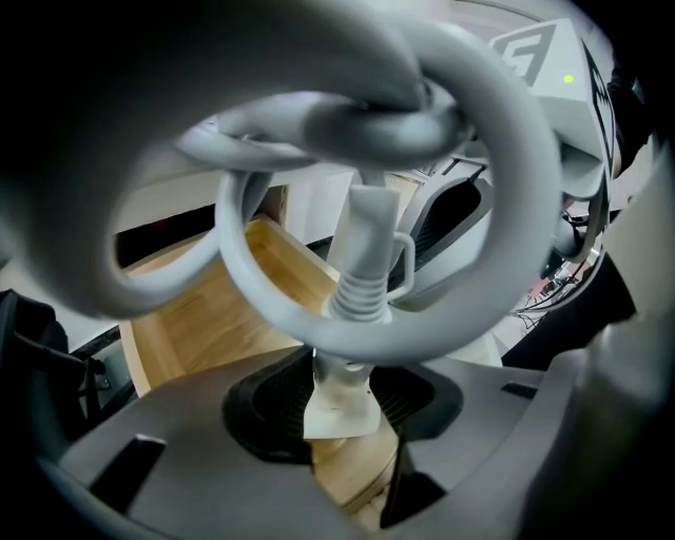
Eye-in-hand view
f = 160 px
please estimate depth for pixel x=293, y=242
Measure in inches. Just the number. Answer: 8.1
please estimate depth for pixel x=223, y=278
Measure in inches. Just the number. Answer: 9.0
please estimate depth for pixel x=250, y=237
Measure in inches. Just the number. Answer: 8.9
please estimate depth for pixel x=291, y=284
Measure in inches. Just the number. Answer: 9.5
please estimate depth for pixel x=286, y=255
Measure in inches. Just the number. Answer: 8.7
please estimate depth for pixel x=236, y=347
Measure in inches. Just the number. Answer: 6.9
